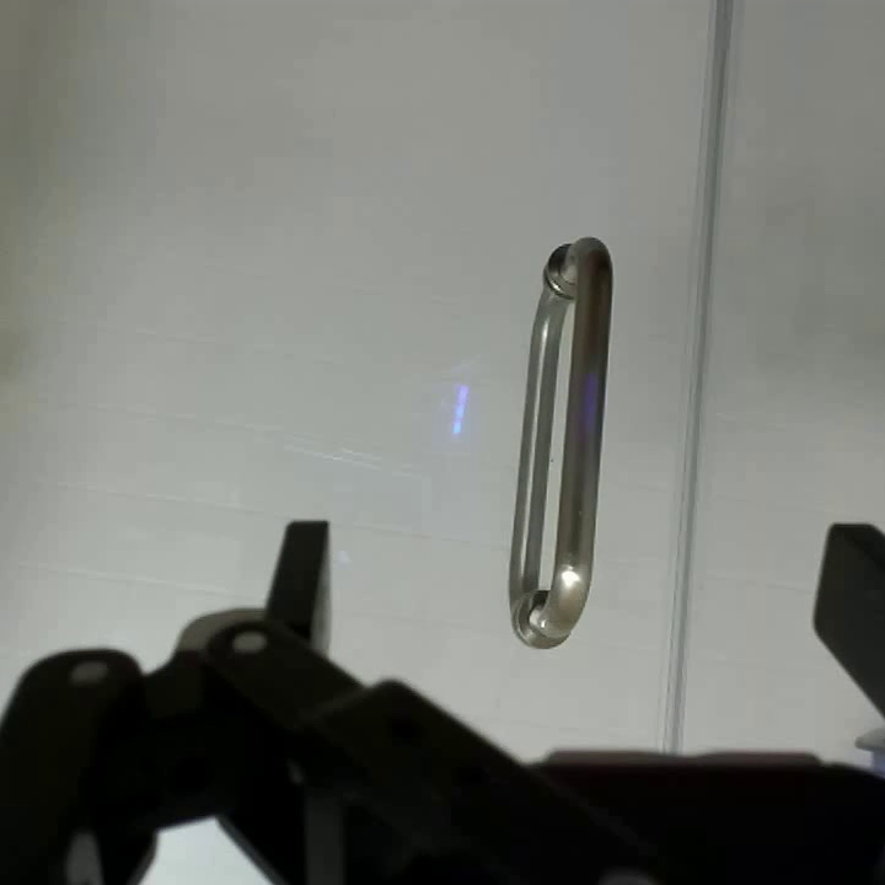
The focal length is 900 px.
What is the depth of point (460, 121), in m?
1.202
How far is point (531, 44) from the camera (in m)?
1.216
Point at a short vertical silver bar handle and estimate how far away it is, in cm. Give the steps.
Pixel: (588, 412)
Edges: (545, 647), (575, 239)
Apparent span = √((575 − 545)² + (647 − 239)²) = 409 px
True span ≈ 22.4 cm
Depth = focal length × true span ÷ apparent span = 900 × 22.4 ÷ 409 = 49.3 cm
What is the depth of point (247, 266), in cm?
117.5
